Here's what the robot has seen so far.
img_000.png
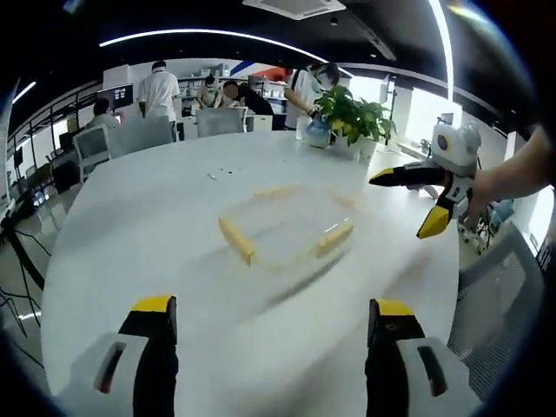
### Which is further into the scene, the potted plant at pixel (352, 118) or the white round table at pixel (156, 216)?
potted plant

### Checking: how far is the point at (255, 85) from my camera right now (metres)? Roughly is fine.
3.92

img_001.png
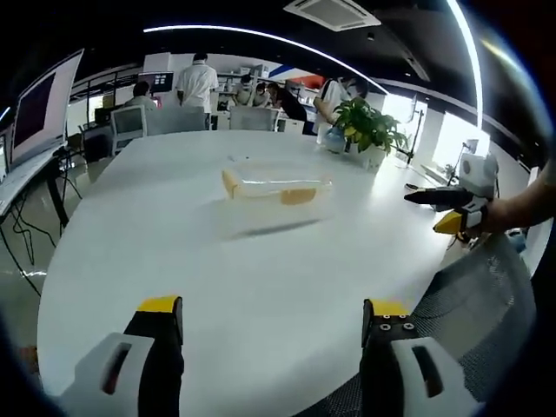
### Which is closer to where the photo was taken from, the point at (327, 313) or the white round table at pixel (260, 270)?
point at (327, 313)

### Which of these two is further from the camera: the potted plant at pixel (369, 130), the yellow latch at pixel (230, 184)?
potted plant

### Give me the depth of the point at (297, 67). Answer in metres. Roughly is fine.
4.20

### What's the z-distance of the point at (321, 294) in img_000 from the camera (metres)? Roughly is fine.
0.21

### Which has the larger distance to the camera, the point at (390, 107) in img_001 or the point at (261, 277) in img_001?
point at (390, 107) in img_001

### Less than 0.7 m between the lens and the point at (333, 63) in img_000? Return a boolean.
false

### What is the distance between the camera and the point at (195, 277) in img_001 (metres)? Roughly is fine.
0.20

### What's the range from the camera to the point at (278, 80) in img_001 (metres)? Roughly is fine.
4.57

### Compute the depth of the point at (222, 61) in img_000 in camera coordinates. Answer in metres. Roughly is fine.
3.90

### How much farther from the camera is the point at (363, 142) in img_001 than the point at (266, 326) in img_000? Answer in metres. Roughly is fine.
0.55

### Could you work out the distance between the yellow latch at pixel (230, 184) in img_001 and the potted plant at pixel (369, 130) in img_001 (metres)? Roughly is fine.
0.73

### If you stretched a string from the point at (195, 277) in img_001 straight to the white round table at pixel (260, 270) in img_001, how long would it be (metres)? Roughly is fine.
0.08

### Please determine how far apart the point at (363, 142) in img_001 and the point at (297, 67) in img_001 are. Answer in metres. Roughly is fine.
5.40

